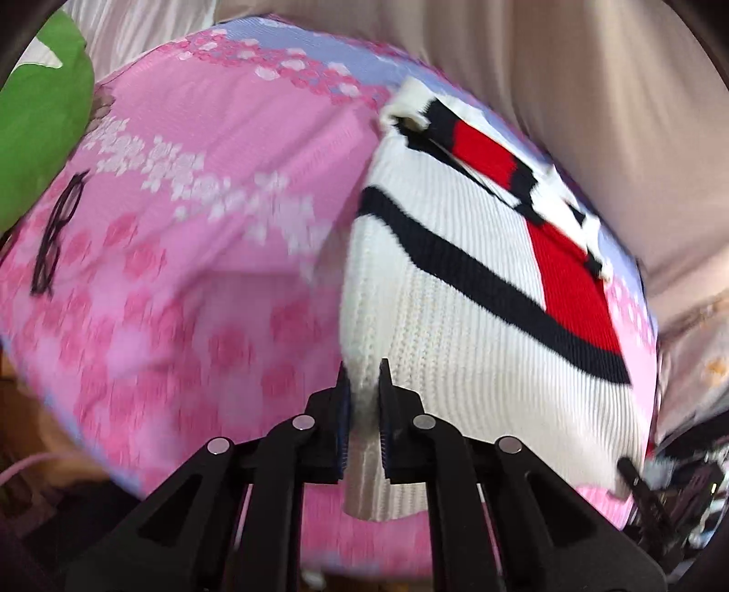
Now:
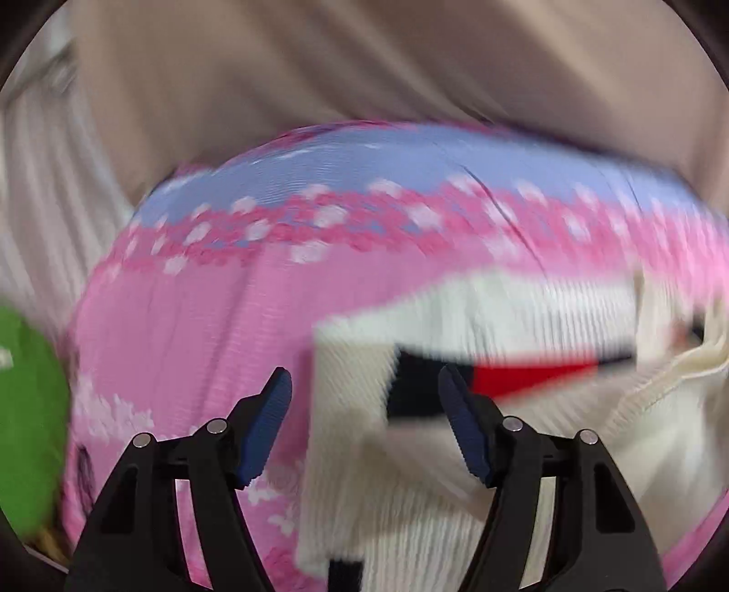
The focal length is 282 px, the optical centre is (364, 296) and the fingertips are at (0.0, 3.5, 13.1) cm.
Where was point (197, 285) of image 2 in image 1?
[288, 95]
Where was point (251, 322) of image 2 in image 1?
[335, 137]
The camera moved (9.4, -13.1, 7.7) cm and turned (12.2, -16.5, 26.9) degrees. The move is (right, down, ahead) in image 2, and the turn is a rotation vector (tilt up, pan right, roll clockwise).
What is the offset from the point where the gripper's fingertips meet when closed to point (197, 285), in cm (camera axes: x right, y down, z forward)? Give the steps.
Same point in image 1: (288, 95)
Lens distortion: too large to triangulate
Depth by eye ≈ 28.8 cm
Right of the camera ≈ -19.4 cm
Down from the camera ≈ -1.3 cm
From the fingertips = (right, down, depth) - fingertips = (-19.4, -1.3, 28.8) - (0.0, 3.5, 13.1) = (-19.4, -4.8, 15.7) cm
Between the fingers? no
